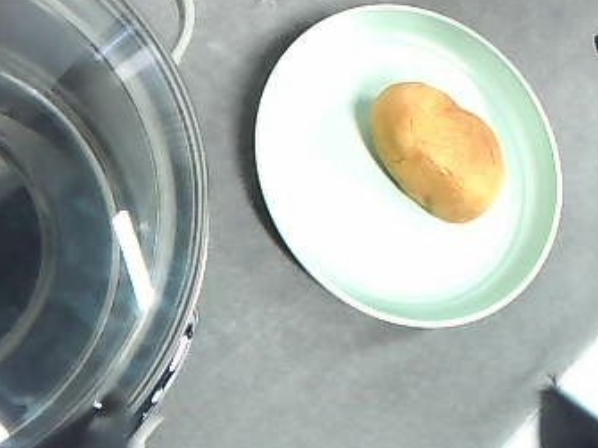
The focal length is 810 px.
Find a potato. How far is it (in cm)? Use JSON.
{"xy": [438, 150], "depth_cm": 47.6}
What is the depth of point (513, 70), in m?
0.539
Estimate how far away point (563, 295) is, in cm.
53.1
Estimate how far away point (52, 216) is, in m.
0.388
